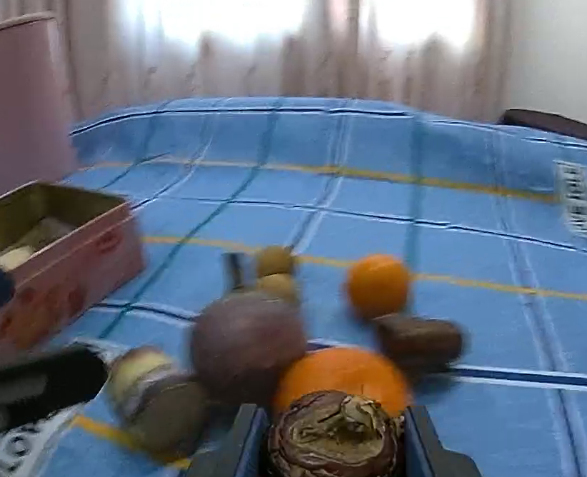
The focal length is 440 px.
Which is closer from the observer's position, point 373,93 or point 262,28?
point 262,28

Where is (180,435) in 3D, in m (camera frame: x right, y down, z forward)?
(-0.044, 0.073, 0.151)

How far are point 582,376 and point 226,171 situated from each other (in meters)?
0.36

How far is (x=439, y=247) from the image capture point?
0.29 metres

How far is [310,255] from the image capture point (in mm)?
284

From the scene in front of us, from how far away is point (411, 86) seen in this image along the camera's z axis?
182.5 cm

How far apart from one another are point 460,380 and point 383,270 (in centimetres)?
6.7

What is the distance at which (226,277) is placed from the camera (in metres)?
0.26

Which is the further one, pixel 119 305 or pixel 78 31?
pixel 78 31

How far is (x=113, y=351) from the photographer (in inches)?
8.06

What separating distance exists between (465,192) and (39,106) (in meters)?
0.47

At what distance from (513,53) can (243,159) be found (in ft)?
7.77

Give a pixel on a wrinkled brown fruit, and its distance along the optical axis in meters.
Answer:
[333, 460], 0.093 meters

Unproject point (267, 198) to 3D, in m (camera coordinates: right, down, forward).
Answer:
(-0.022, -0.035, 0.374)

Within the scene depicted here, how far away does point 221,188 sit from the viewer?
40.1 centimetres

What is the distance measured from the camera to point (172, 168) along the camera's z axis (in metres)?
0.46

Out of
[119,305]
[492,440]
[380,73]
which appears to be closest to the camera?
[492,440]

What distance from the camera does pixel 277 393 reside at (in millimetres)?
150
